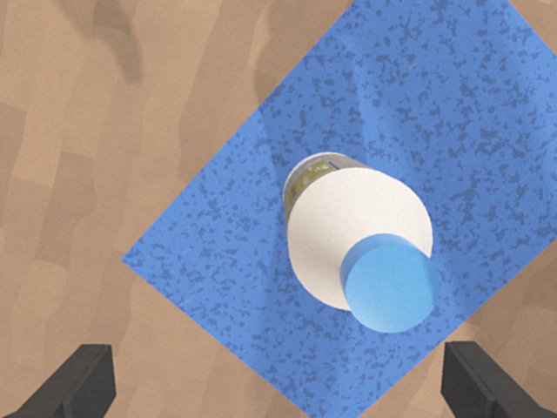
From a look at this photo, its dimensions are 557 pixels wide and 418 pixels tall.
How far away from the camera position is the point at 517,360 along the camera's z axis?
32.1cm

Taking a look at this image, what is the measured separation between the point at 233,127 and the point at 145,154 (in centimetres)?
6.4

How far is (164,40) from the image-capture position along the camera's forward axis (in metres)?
0.270

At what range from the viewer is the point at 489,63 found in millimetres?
275

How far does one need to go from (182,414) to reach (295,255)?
224 mm

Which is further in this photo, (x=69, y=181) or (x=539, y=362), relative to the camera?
(x=539, y=362)

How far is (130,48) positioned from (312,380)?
27.3 centimetres

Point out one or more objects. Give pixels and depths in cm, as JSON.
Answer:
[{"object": "bottle", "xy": [372, 265], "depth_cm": 13.0}]

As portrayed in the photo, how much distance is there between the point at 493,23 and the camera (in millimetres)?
270

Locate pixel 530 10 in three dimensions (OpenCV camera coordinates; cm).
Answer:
(16.4, -12.9, 26.9)

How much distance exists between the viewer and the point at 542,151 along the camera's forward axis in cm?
28.7

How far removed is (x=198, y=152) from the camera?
28.5cm

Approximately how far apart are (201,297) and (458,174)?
0.204 meters

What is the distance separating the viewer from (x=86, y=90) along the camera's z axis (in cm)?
27.6

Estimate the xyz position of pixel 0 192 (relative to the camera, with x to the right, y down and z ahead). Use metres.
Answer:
(-0.194, -0.012, 0.290)

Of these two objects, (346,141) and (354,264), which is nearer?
(354,264)

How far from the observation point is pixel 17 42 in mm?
270
